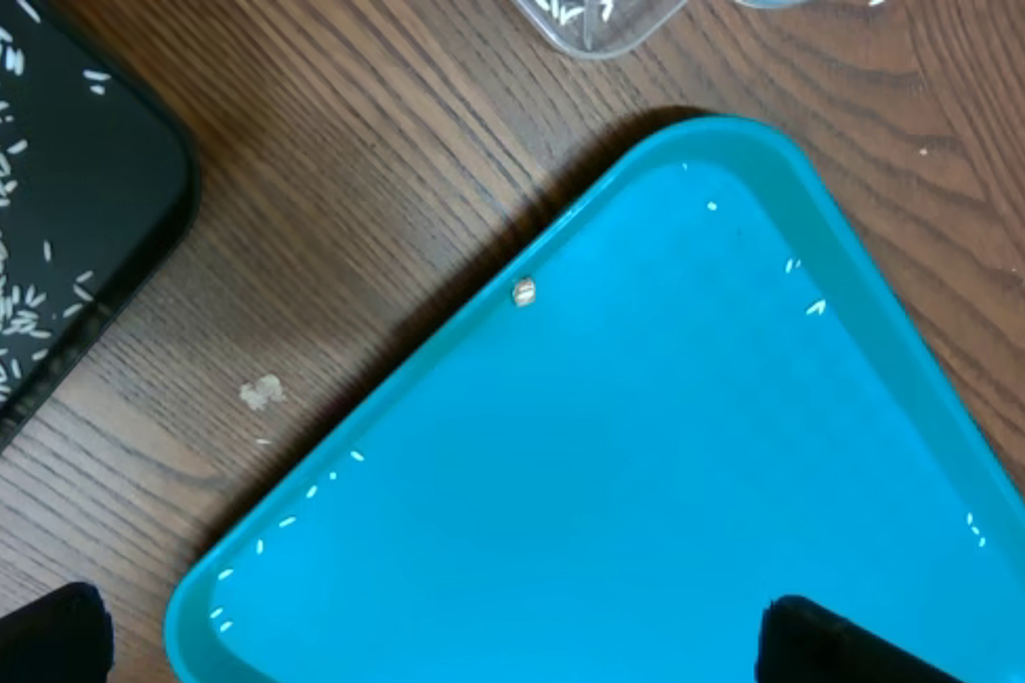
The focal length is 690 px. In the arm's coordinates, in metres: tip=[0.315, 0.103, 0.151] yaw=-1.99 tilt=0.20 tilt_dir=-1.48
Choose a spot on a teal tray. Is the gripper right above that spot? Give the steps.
Teal tray: at (675, 444)
Where the gripper would land: (357, 319)
Gap right in the picture ≈ 0.128 m
Gap up in the picture ≈ -0.058 m
Picture right, in the arm's axes = (cos(yaw), sin(yaw)) = (cos(-1.99), sin(-1.99)) = (-0.407, -0.913)
Picture up, in the arm's axes = (-sin(yaw), cos(yaw)) = (0.913, -0.407)
Move = gap right × picture right + gap up × picture up = 0.128 × (-0.407, -0.913) + (-0.058) × (0.913, -0.407) = (-0.105, -0.093) m
Target = tip + move = (0.315, 0.103) + (-0.105, -0.093) = (0.210, 0.010) m
Length of the move = √((-0.105)² + (-0.093)²) = 0.140 m
Lined up (within 0.02 m)? 0.140 ≥ 0.02, so no
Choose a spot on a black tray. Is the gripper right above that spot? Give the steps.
Black tray: at (106, 198)
Where the gripper would land: (357, 319)
Gap right in the picture ≈ -0.077 m
Gap up in the picture ≈ 0.042 m
Picture right, in the arm's axes = (cos(yaw), sin(yaw)) = (cos(-1.99), sin(-1.99)) = (-0.407, -0.913)
Picture up, in the arm's axes = (-sin(yaw), cos(yaw)) = (0.913, -0.407)
Move = gap right × picture right + gap up × picture up = -0.077 × (-0.407, -0.913) + 0.042 × (0.913, -0.407) = (0.070, 0.053) m
Target = tip + move = (0.315, 0.103) + (0.070, 0.053) = (0.385, 0.156) m
Length of the move = √(0.070² + 0.053²) = 0.088 m
Lined up (within 0.02 m)? 0.088 ≥ 0.02, so no
